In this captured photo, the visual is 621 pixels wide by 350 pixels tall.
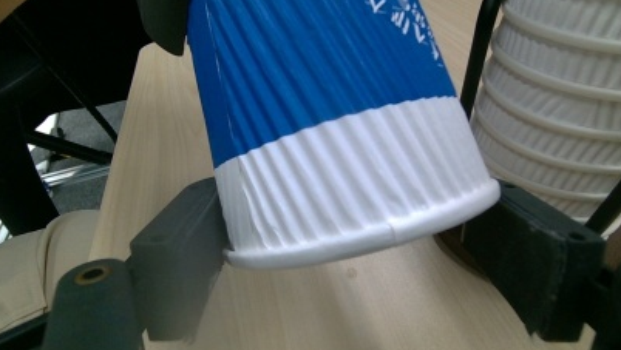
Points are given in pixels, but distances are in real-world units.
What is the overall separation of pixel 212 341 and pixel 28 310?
0.614ft

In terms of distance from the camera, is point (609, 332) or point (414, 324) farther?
point (414, 324)

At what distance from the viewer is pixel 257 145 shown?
0.252 ft

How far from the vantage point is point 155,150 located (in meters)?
0.28

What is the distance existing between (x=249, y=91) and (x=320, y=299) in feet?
0.44

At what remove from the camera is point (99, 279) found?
61 mm

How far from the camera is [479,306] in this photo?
16.2 centimetres

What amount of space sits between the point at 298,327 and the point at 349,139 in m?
0.13

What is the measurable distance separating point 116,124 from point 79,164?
0.24m

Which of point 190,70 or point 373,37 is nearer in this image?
point 373,37

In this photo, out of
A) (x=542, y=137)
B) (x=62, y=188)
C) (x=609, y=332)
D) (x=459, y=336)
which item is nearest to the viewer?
(x=609, y=332)

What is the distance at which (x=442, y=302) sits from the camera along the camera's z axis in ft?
0.54

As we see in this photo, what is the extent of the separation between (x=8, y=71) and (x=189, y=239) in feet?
1.16

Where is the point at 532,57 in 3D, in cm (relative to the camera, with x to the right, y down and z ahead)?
(7.7, -4.1, 11.4)

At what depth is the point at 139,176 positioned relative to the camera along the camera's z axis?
25.5 cm

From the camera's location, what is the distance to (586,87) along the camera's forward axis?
0.342 ft

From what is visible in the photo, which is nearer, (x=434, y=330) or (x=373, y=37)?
(x=373, y=37)

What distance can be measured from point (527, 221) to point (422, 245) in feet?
0.40

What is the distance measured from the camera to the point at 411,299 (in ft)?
0.55

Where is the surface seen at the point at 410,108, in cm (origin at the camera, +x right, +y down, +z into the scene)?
(1.8, -1.2, 6.2)

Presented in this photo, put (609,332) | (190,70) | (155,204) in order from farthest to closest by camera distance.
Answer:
(190,70)
(155,204)
(609,332)

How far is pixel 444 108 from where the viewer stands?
0.07m

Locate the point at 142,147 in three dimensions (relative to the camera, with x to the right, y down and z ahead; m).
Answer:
(-0.139, -0.023, 0.281)
